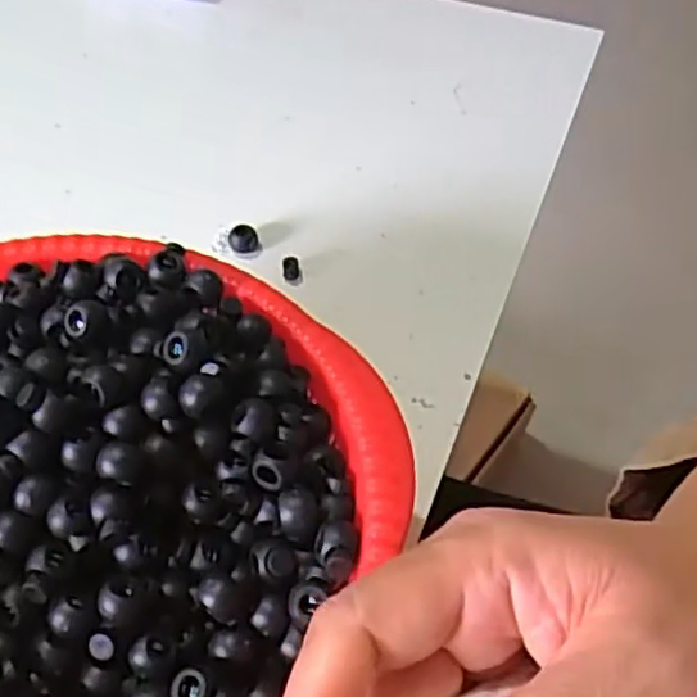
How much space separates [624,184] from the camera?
1.841 metres

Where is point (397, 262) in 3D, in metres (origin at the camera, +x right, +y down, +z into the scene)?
(0.025, -0.046, 0.454)

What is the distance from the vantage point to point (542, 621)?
0.192 meters

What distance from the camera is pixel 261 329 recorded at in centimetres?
31.0

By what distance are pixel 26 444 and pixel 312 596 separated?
0.104 metres

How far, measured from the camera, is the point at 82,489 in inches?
10.67

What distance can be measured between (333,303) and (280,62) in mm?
222

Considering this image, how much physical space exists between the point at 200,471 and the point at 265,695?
7.3 cm

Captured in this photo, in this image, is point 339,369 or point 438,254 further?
point 438,254

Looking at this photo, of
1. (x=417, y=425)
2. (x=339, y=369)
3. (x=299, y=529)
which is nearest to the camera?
(x=299, y=529)

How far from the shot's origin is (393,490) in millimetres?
272

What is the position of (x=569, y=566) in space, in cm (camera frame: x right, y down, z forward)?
(4.9, 4.9, 19.4)

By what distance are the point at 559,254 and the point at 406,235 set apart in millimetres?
1480

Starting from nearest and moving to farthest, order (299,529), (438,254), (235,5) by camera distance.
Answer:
(299,529), (438,254), (235,5)

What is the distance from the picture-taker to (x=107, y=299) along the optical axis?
1.014 feet

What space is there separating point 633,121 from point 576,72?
129.9 cm

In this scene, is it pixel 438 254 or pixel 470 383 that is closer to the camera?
pixel 470 383

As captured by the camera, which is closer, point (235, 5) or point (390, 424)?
point (390, 424)

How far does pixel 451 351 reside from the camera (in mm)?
420

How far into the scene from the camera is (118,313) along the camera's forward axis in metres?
0.300

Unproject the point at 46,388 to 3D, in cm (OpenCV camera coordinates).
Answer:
(-10.1, 1.3, 27.1)

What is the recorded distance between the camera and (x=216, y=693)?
0.249 meters

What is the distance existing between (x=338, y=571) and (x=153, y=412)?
0.263 feet
